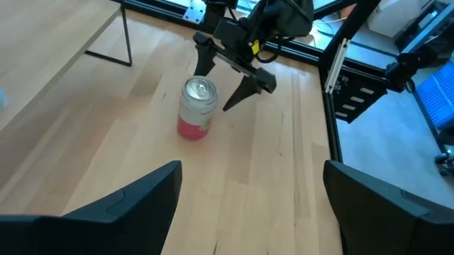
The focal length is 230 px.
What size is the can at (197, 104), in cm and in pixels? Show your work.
Physical span ≈ 12.4 cm
Edge pixels: (193, 138), (202, 75)
Span in pixels = sqrt((202 - 193)^2 + (138 - 75)^2) = 64 px
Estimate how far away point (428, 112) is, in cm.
220.8
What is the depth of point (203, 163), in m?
0.444
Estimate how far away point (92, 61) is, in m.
0.516
